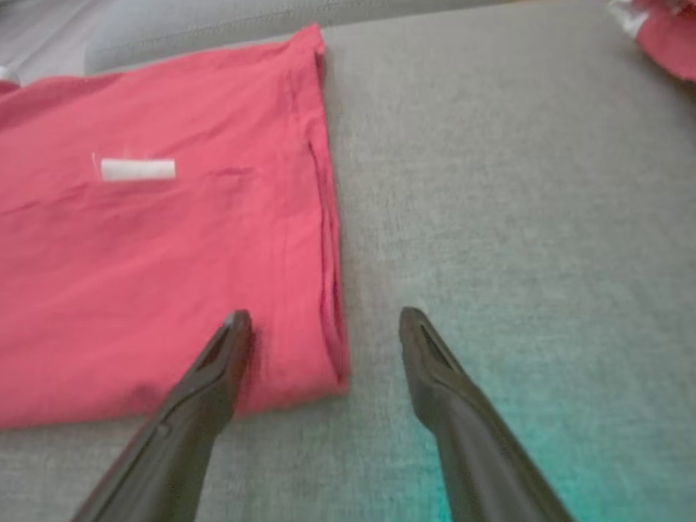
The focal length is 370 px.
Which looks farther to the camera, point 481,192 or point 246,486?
point 481,192

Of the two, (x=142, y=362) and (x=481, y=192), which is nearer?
(x=142, y=362)

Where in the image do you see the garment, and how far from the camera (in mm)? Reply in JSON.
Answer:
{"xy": [65, 239], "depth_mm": 131}

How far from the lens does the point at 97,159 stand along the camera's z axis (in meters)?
0.17

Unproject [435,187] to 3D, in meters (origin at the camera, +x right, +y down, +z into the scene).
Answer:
(0.032, -0.027, 0.142)

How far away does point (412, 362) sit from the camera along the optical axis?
8.6cm

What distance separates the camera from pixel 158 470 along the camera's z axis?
0.185ft

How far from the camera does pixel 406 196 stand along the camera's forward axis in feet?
0.46

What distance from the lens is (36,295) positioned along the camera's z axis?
116mm

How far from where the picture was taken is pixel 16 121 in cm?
20.5

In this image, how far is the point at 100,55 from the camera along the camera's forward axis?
0.45m

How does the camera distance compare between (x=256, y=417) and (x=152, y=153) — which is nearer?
(x=256, y=417)

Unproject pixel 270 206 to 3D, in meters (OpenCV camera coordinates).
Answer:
(-0.029, -0.020, 0.136)

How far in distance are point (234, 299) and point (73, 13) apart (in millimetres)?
2596

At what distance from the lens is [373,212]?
0.445 ft

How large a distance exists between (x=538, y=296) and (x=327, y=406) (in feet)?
0.23

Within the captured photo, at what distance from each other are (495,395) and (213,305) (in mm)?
85
